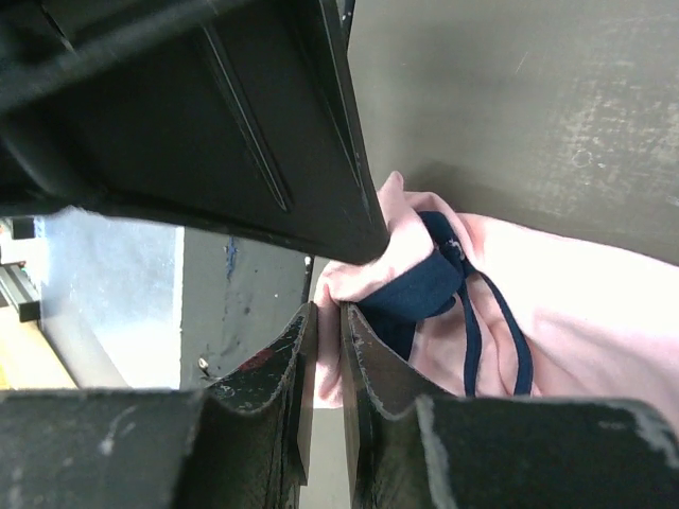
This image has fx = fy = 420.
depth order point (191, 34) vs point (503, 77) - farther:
point (503, 77)
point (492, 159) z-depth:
14 centimetres
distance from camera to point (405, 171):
16 centimetres
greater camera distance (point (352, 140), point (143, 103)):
point (352, 140)
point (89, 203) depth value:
8 centimetres
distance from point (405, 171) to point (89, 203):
12 centimetres
